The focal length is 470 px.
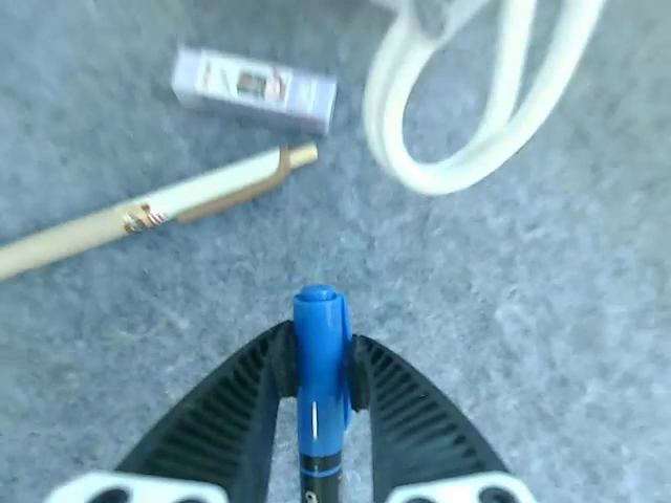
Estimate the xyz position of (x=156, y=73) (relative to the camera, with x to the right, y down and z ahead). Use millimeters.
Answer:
(-76, -70, 188)

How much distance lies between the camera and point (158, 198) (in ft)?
0.57

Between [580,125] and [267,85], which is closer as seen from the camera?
[267,85]

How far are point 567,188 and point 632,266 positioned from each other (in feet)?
0.14

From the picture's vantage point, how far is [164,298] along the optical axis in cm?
17.8

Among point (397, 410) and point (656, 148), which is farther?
point (656, 148)

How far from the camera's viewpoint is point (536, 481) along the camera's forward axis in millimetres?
183

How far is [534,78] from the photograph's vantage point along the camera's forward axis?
206mm

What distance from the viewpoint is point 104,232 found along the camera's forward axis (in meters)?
0.17

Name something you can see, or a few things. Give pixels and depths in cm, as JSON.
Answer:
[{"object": "blue pen", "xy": [317, 315], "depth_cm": 12.4}]

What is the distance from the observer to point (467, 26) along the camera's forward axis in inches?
8.11

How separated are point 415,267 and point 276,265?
0.06 m

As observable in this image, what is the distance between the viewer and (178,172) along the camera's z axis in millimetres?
185

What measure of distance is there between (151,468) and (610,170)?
0.674ft

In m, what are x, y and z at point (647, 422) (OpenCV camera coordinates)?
(0.122, 0.070, 0.192)

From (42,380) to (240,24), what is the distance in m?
0.15

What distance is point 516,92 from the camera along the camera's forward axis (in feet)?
0.67

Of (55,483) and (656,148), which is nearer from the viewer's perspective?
(55,483)
